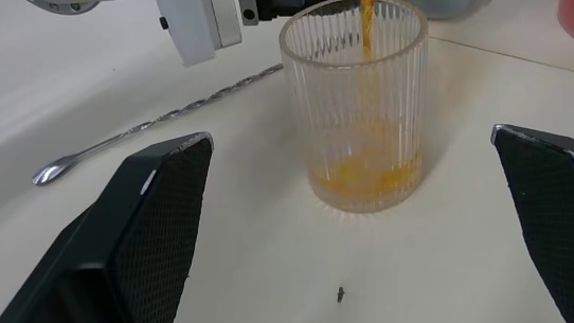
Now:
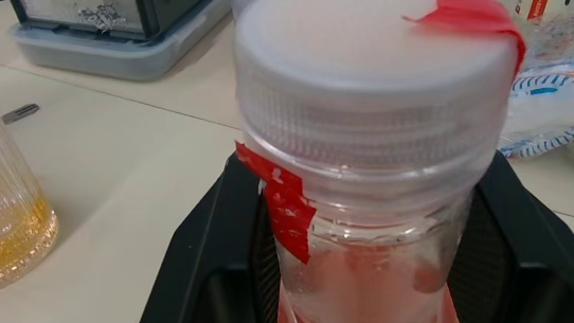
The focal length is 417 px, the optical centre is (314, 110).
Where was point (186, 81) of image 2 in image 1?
[489, 20]
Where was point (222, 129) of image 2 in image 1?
[561, 72]
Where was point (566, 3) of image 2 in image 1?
out of view
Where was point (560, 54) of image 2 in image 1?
out of view
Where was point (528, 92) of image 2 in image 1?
out of view
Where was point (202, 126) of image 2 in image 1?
[534, 67]
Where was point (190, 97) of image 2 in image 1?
[501, 37]
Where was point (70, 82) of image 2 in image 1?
hidden
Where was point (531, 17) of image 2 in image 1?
out of view
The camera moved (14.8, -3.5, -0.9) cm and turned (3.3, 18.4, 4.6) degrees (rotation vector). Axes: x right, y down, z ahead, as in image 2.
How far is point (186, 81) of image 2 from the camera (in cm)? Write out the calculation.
Match in image 1: (489, 20)
Lens distortion: small
Without the rotation = (489, 20) rotated by (-3.3, -18.4, -4.6) degrees = (339, 43)
Disparity in x = 339 - 186 = 153 px
Pixels from centre = 339 - 314 = 25 px
Depth = (focal length * move right - pixels from centre * move ahead) / disparity = (417 * 14.8 - 25 * (-0.9)) / 153 = (6171.6 - (-22.5)) / 153 = 6194.1 / 153 = 40.5 cm
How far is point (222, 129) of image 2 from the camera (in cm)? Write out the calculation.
Match in image 1: (561, 72)
Lens distortion: small
Without the rotation = (561, 72) rotated by (-3.3, -18.4, -4.6) degrees = (402, 87)
Disparity in x = 402 - 222 = 180 px
Pixels from centre = 402 - 314 = 88 px
Depth = (focal length * move right - pixels from centre * move ahead) / disparity = (417 * 14.8 - 88 * (-0.9)) / 180 = (6171.6 - (-79.2)) / 180 = 6250.8 / 180 = 34.7 cm
